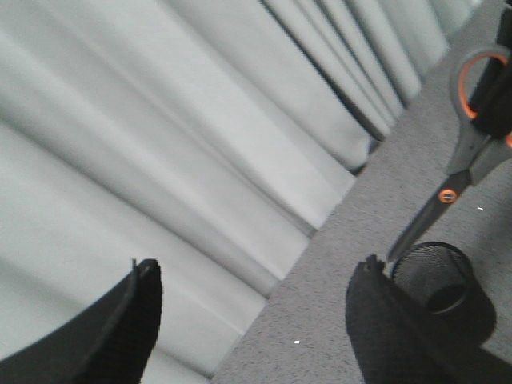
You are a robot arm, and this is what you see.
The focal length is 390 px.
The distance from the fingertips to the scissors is 23.1 centimetres.
